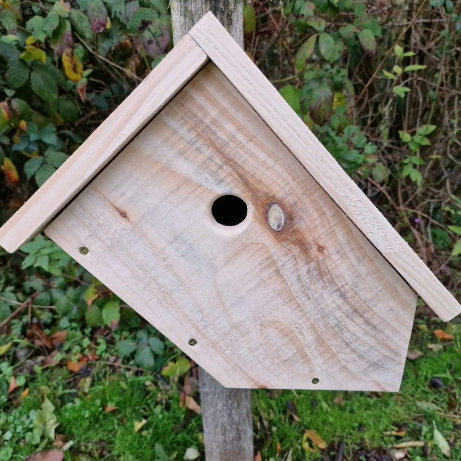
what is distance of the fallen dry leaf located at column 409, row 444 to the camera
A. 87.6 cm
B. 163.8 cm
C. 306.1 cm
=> A
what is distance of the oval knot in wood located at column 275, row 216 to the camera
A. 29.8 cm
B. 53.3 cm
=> B
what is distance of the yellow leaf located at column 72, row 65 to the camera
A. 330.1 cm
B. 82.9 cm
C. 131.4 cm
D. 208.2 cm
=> B
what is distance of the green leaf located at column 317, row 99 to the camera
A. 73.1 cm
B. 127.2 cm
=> A
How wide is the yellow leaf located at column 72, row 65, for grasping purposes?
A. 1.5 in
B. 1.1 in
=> B
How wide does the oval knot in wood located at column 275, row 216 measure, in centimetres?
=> 1.6 cm
